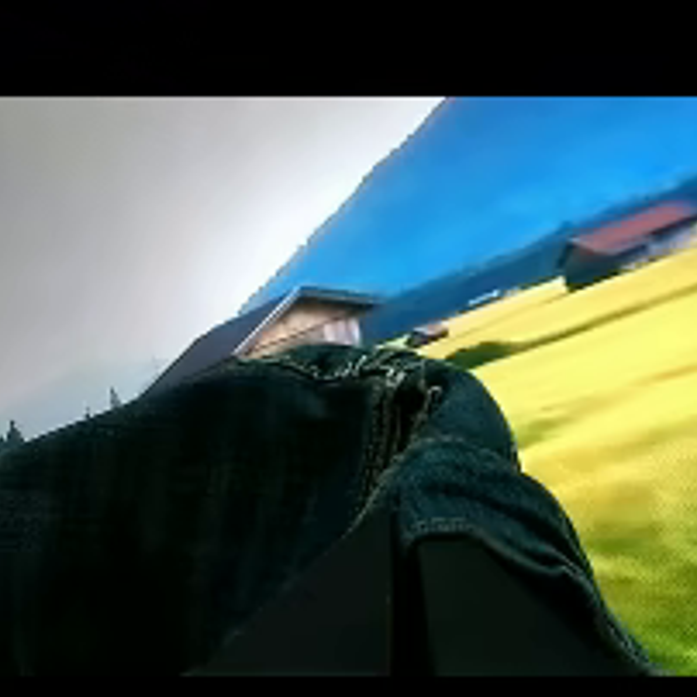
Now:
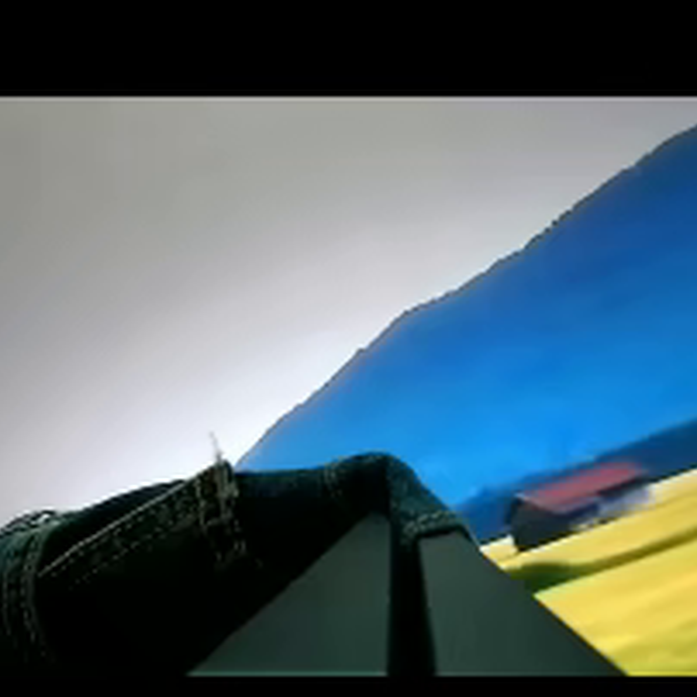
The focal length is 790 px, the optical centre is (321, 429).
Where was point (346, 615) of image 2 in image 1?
on the gripper
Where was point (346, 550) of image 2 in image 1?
on the gripper
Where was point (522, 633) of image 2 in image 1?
on the gripper
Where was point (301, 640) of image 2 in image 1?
on the gripper
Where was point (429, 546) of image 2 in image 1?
on the gripper
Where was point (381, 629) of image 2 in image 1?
on the gripper
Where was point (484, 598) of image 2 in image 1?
on the gripper
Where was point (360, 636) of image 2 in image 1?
on the gripper
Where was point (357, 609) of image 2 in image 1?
on the gripper
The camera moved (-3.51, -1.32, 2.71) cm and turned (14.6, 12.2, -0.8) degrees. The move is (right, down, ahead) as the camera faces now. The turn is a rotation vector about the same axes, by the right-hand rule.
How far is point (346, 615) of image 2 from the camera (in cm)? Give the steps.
Match in image 1: it moves with the camera, so can't triangulate
Estimated depth ≈ 10.9 cm
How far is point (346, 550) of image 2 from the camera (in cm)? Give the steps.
Match in image 1: it moves with the camera, so can't triangulate
Estimated depth ≈ 13.2 cm
